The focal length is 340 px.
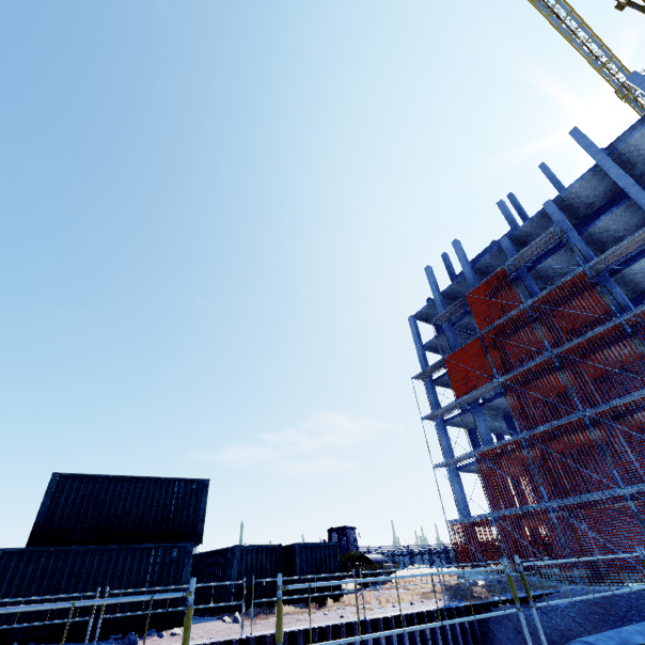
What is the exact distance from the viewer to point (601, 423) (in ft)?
65.1

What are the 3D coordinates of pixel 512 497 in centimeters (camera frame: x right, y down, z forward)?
(1336, 1233, 2402)

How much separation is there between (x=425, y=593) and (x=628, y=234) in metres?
26.8

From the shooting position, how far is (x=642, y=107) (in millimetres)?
46482

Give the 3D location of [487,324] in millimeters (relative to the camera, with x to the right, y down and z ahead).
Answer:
(12758, 162, 26564)

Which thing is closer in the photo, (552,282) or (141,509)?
(141,509)

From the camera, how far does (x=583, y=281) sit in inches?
838

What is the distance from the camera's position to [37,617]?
1020 centimetres

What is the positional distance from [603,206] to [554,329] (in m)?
11.7

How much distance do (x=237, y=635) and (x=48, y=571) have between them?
651 cm

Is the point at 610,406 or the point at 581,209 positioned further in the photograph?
the point at 581,209

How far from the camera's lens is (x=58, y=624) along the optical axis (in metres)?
10.3

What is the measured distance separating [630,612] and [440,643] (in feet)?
26.6

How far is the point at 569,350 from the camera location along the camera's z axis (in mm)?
20970

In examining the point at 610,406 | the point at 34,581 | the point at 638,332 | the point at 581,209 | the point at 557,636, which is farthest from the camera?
the point at 581,209

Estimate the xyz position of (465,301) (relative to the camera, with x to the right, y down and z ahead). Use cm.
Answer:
(1250, -178, 3013)

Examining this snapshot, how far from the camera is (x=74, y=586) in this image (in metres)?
10.9

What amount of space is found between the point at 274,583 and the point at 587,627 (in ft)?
41.5

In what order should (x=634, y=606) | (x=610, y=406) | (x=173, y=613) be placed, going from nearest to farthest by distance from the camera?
(x=173, y=613) < (x=634, y=606) < (x=610, y=406)

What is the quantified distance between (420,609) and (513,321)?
65.7ft

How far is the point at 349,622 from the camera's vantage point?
36.7 ft

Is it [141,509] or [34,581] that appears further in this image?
[141,509]

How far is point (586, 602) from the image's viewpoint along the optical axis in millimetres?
14530
